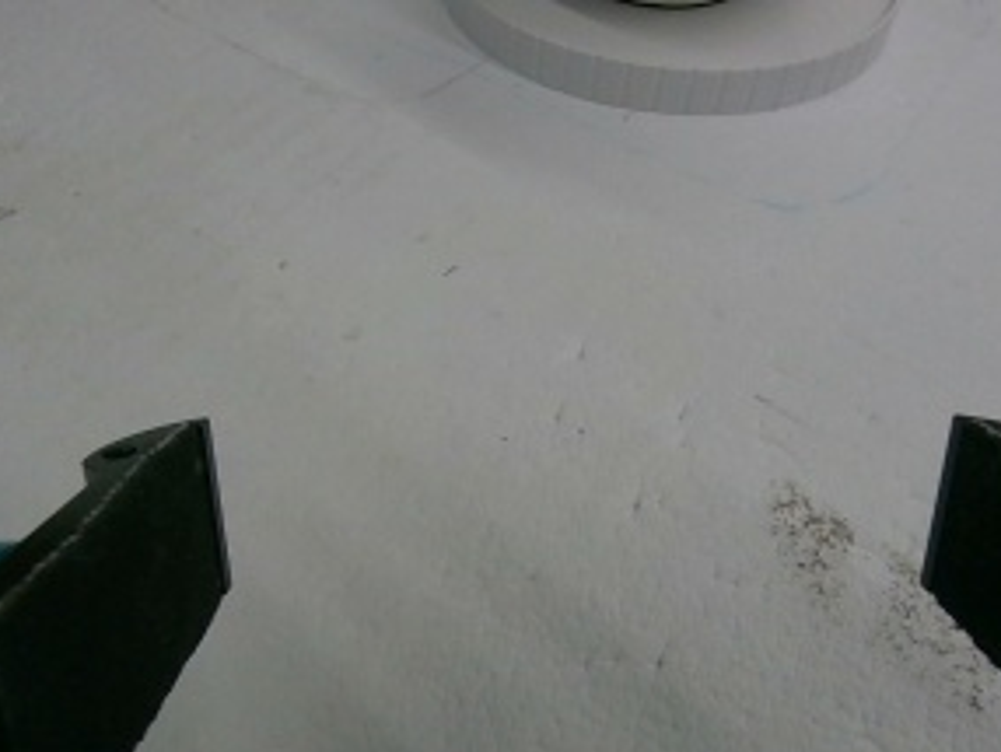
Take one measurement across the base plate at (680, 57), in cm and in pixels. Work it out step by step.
Actual size ≈ 12.9 cm
Opposite edges: (491, 57), (873, 57)
Apparent size = 873 − 491 = 382 px
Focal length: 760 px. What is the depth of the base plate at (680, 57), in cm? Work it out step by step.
Depth = focal length × actual size / apparent size = 760 × 12.9 / 382 = 25.7 cm
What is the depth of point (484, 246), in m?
0.205
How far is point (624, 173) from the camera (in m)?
0.225
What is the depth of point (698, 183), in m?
0.223
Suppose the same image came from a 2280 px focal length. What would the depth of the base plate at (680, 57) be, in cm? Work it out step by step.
Depth = focal length × actual size / apparent size = 2280 × 12.9 / 382 = 77.0 cm
